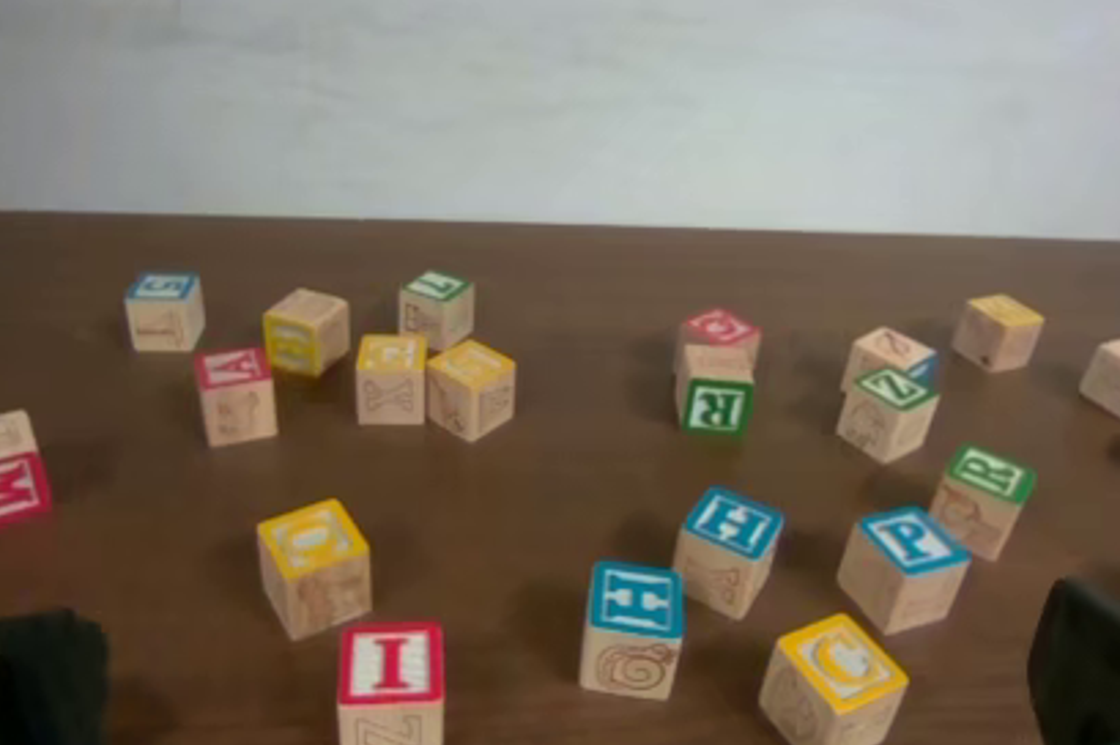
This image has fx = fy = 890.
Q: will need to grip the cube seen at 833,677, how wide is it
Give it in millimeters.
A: 41 millimeters
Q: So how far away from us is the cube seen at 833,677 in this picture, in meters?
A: 0.271 meters
